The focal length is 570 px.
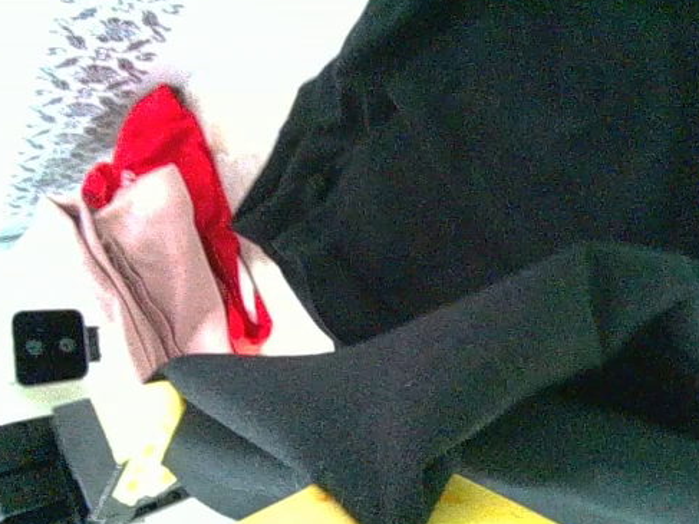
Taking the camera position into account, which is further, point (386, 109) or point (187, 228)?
point (187, 228)

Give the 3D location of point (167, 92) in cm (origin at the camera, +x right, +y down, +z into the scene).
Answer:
(-13.9, -13.0, 44.9)

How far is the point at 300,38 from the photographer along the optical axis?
33.1 centimetres

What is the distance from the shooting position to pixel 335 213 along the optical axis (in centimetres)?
31.2

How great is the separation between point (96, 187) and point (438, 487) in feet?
1.360

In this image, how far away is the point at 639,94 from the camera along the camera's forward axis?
0.196 meters

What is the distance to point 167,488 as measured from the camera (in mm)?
301

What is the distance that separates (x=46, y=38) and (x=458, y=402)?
366 mm

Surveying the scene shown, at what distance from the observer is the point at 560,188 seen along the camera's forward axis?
0.221 m

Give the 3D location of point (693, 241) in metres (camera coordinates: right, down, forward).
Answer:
(0.115, -0.007, 0.179)

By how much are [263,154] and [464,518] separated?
1.128ft

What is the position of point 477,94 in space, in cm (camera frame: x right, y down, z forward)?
(5.6, -7.3, 24.5)

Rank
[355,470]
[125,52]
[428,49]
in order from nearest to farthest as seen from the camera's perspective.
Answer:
[355,470] < [428,49] < [125,52]

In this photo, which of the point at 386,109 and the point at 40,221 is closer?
the point at 386,109

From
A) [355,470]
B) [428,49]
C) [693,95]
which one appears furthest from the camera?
[428,49]

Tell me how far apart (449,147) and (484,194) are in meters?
0.029

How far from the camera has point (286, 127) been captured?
33.9 cm

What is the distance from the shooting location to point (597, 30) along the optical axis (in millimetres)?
205

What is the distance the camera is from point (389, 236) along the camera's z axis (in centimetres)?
28.8

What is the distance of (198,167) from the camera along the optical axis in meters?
0.443

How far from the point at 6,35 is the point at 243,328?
22.9 centimetres

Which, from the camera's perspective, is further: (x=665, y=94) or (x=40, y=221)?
(x=40, y=221)

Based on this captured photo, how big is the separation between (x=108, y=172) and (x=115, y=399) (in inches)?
9.04
